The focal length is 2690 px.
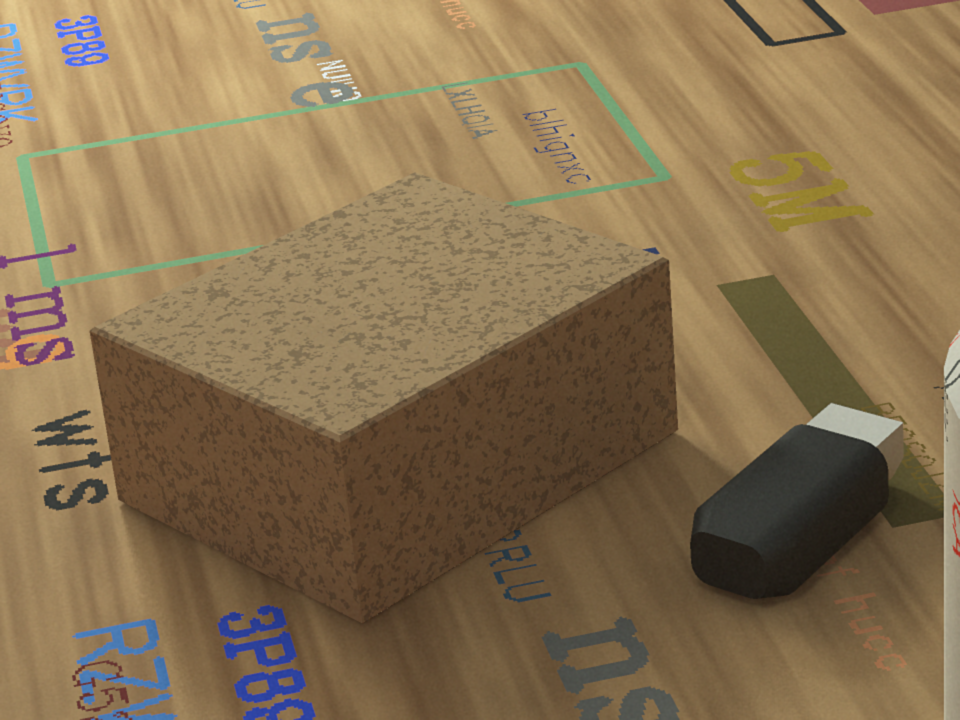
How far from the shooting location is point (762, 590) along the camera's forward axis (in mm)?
475

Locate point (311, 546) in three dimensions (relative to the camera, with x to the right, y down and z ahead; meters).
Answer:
(-0.030, 0.034, 0.486)

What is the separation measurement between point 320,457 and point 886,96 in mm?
256

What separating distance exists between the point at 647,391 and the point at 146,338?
0.321ft

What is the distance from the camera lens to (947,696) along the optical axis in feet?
1.136

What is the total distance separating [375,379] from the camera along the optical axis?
48.4cm

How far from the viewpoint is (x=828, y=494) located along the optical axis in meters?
0.484

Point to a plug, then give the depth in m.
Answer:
(796, 503), 0.480 m

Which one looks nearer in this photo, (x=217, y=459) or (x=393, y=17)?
(x=217, y=459)

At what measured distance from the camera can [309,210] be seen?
0.644 m

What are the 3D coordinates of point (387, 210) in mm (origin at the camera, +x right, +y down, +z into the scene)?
(-19, -30, 547)

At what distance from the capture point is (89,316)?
0.604m

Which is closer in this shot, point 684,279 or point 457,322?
point 457,322

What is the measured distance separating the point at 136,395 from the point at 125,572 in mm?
33

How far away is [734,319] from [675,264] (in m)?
0.031

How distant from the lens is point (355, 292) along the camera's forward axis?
1.690 ft

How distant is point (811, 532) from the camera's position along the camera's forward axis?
18.80 inches

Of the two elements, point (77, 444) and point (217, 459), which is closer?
point (217, 459)
